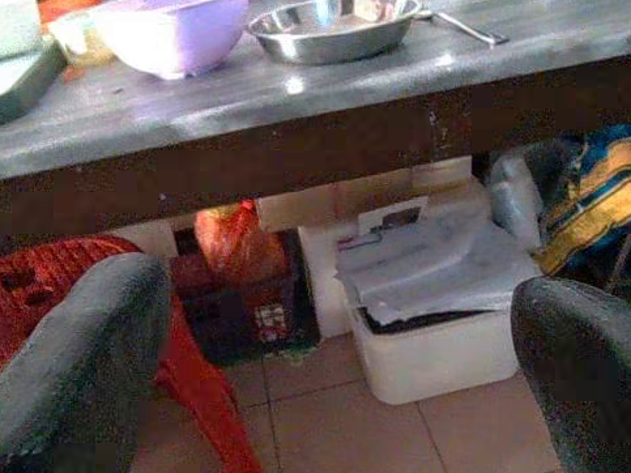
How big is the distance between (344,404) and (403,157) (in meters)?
0.678

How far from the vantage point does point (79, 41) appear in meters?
0.556

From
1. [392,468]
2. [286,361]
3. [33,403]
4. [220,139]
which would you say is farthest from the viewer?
[286,361]

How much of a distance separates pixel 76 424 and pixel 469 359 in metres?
1.013

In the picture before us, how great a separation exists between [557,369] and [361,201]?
0.947m

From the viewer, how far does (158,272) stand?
0.091 metres

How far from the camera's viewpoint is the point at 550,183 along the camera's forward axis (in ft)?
3.709

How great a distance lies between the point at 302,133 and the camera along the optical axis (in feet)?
1.377

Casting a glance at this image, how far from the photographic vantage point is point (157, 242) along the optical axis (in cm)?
109.9

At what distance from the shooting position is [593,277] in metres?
1.111

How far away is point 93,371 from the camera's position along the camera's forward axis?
65mm

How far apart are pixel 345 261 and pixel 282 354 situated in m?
0.302

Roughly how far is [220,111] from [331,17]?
20.0 cm

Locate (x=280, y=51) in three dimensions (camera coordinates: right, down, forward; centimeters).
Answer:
(-3.1, -15.9, 45.7)

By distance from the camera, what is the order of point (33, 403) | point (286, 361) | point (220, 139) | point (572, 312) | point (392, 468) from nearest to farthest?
point (33, 403) < point (572, 312) < point (220, 139) < point (392, 468) < point (286, 361)

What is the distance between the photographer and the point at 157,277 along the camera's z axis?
90 mm

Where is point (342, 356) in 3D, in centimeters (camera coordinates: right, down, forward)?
(5.8, 25.8, 112.8)

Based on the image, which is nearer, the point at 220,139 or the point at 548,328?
the point at 548,328

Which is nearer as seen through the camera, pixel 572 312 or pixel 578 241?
pixel 572 312

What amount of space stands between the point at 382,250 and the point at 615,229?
1.349ft

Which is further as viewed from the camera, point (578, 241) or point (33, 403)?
point (578, 241)

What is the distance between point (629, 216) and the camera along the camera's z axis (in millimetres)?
906

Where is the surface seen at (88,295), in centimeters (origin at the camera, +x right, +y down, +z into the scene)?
(-3.4, 0.9, 7.9)
